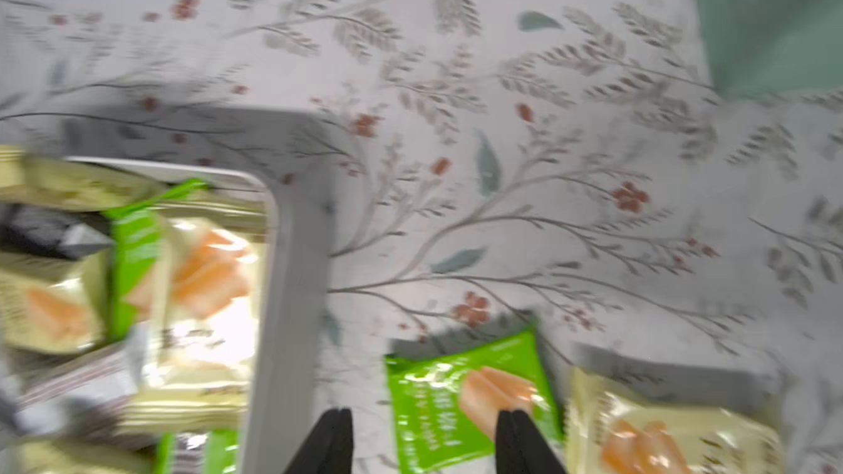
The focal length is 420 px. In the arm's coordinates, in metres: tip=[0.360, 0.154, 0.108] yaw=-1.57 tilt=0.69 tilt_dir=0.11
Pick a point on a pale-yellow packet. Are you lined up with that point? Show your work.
Pale-yellow packet: at (678, 453)
Where the gripper would land if lowered vertically: (449, 363)
Gap right in the picture ~ 0.092 m
Gap up in the picture ~ -0.029 m
Picture right, in the arm's axes = (cos(yaw), sin(yaw)) = (cos(-1.57), sin(-1.57)) = (0.001, -1.000)
Picture up, in the arm's axes = (-sin(yaw), cos(yaw)) = (1.000, 0.001)
Move = gap right * picture right + gap up * picture up = 0.092 * (0.001, -1.000) + (-0.029) * (1.000, 0.001) = (-0.029, -0.092) m
Goal = tip + move = (0.360, 0.154) + (-0.029, -0.092) = (0.331, 0.062) m
Length of the move = sqrt((-0.029)**2 + (-0.092)**2) = 0.096 m
Lined up (within 0.02 m)? 0.096 >= 0.02, so no
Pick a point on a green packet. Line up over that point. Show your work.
Green packet: at (457, 408)
Where the gripper would land if lowered vertically: (449, 363)
Gap right in the picture ~ 0.003 m
Gap up in the picture ~ -0.018 m
Picture right, in the arm's axes = (cos(yaw), sin(yaw)) = (cos(-1.57), sin(-1.57)) = (0.001, -1.000)
Picture up, in the arm's axes = (-sin(yaw), cos(yaw)) = (1.000, 0.001)
Move = gap right * picture right + gap up * picture up = 0.003 * (0.001, -1.000) + (-0.018) * (1.000, 0.001) = (-0.018, -0.003) m
Goal = tip + move = (0.360, 0.154) + (-0.018, -0.003) = (0.342, 0.151) m
Length of the move = sqrt((-0.018)**2 + (-0.003)**2) = 0.018 m
Lined up before moving (within 0.02 m)? 0.018 < 0.02, so yes
